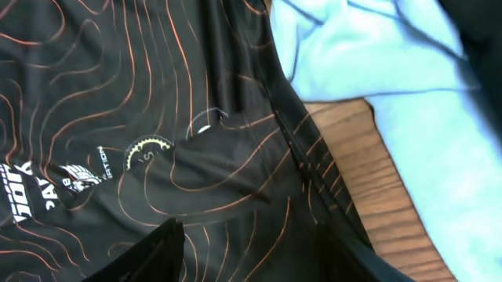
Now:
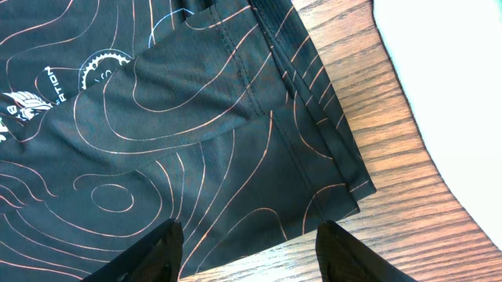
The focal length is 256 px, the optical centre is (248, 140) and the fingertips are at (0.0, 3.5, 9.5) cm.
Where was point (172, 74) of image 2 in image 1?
[206, 161]
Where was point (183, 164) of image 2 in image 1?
[209, 239]
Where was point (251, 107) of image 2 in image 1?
[272, 194]
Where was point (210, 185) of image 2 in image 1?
[232, 259]
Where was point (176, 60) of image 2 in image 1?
[210, 150]
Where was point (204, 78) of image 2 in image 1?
[232, 166]
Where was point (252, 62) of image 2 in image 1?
[273, 156]
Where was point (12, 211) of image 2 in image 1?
[48, 273]
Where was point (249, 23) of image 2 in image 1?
[272, 126]
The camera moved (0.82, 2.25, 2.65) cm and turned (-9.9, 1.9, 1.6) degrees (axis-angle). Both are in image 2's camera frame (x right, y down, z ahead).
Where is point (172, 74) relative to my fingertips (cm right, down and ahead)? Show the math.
In image 1: (206, 161)
Lens distortion: small
Corrected for the turn = (206, 161) rotated by (9.9, -1.9, -1.6) degrees = (197, 118)
Parallax in y = 118 - 74 = 44 px
Pixels from centre = 118 - 140 = -22 px
Depth = (focal length * move down - pixels from centre * move ahead) / parallax = (256 * 2.25 - (-22) * 2.65) / 44 = (576 - (-58.3)) / 44 = 634.3 / 44 = 14.4 cm
Right of the camera = (x - centre x) * depth / focal length = (172 - 248) * 14.4 / 256 = -4.3 cm
Down from the camera = (y - centre y) * depth / focal length = (74 - 140) * 14.4 / 256 = -3.7 cm
Offset = (right, down, depth) - fingertips = (-4.3, -3.7, 14.4) - (0.0, 3.5, 9.5) = (-4.3, -7.2, 4.9) cm
Would closing now pinch that exact spot? no
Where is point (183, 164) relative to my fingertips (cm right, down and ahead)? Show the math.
In image 1: (209, 239)
Lens distortion: small
Corrected for the turn = (209, 239) rotated by (9.9, -1.9, -1.6) degrees = (204, 192)
Parallax in y = 192 - 164 = 28 px
Pixels from centre = 192 - 140 = 52 px
Depth = (focal length * move down - pixels from centre * move ahead) / parallax = (256 * 2.25 - 52 * 2.65) / 28 = (576 - 137.8) / 28 = 438.2 / 28 = 15.7 cm
Right of the camera = (x - centre x) * depth / focal length = (183 - 248) * 15.7 / 256 = -4.0 cm
Down from the camera = (y - centre y) * depth / focal length = (164 - 140) * 15.7 / 256 = 1.5 cm
Offset = (right, down, depth) - fingertips = (-4.0, 1.5, 15.7) - (0.0, 3.5, 9.5) = (-4.0, -2.0, 6.2) cm
Would closing now pinch that exact spot? no
